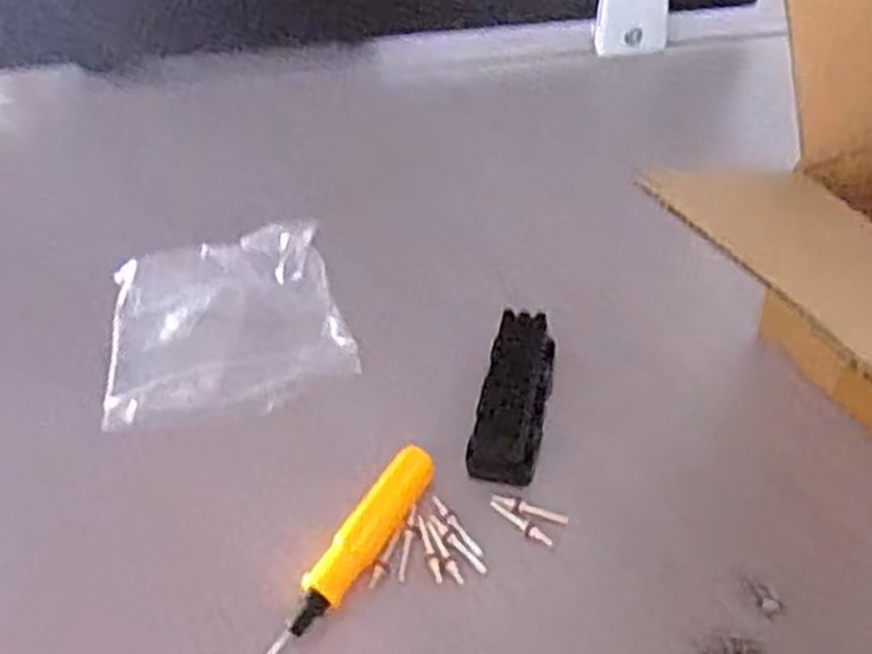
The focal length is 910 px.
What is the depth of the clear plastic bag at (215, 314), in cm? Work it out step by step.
Edge pixels: (110, 342), (357, 344)
Physical size ≈ 11.1 cm
Apparent size = √((357 − 110)² + (344 − 342)²) = 247 px
Distance from the camera = focal length × physical size ÷ apparent size = 910 × 11.1 ÷ 247 = 40.9 cm
